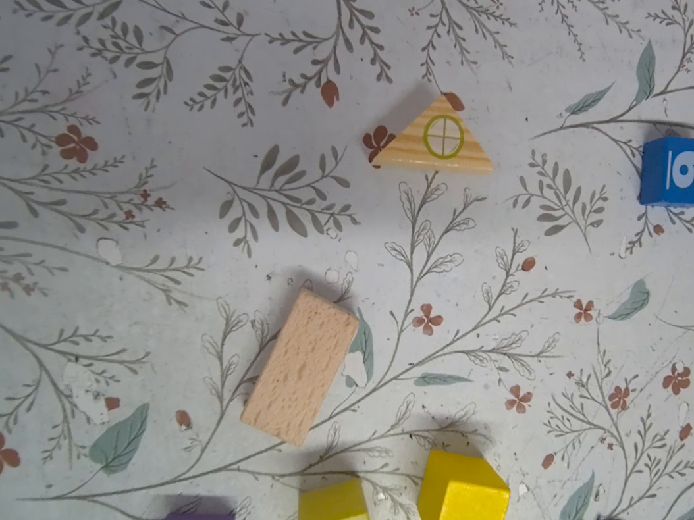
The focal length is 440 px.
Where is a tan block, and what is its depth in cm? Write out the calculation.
Location: (306, 359)
Opposite edges: (270, 435), (332, 303)
Span in pixels = √((332 - 270)² + (435 - 303)²) = 146 px
Actual span ≈ 6.0 cm
Depth = focal length × actual span / span in pixels = 440 × 6.0 / 146 = 18.1 cm
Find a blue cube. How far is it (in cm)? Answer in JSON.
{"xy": [675, 158], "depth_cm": 21.8}
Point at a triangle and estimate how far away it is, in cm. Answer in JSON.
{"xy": [438, 145], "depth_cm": 19.7}
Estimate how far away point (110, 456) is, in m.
0.197
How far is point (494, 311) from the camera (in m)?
0.223
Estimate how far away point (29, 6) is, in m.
0.179
